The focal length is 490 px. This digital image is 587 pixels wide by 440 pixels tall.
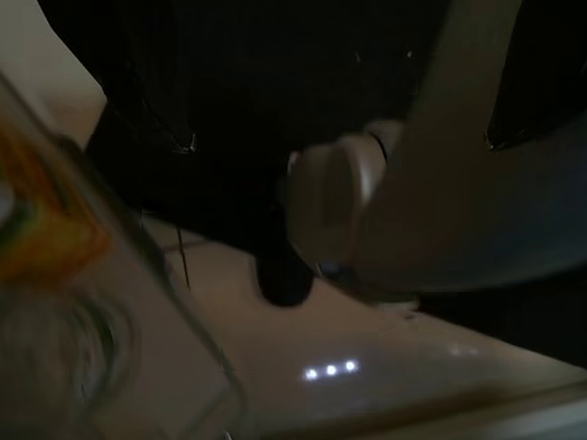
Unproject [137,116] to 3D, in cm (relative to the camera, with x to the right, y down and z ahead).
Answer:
(-3.0, -2.0, 9.2)

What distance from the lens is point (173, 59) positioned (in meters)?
0.095

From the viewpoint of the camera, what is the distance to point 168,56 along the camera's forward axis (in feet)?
0.300

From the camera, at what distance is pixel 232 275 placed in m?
0.639

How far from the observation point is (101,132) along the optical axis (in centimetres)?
63.2

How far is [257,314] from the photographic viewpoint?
636 mm

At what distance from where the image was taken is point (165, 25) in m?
0.087

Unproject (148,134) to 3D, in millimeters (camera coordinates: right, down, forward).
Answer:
(-29, -17, 99)

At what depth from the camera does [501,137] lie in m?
0.109

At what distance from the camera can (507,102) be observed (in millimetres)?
105

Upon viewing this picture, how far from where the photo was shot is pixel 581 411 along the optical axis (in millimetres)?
562
